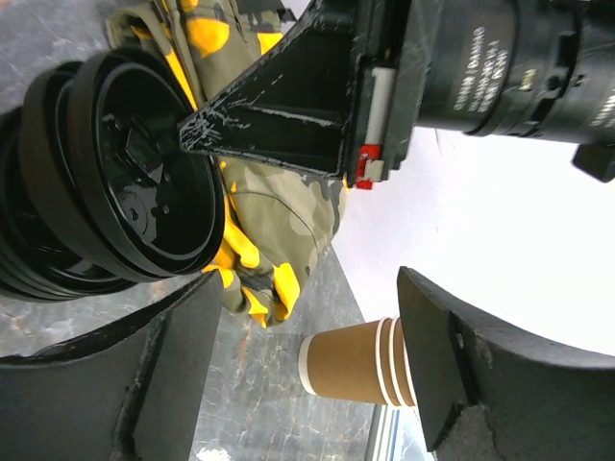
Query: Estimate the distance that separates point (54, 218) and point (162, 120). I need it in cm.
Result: 7.2 centimeters
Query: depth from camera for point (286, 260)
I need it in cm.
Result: 34.8 centimeters
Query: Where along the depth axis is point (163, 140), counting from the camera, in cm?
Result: 17.4 centimeters
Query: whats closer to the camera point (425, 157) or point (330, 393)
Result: point (330, 393)
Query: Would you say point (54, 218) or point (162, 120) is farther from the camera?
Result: point (162, 120)
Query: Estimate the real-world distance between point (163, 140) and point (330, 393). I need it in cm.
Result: 30.4 centimeters
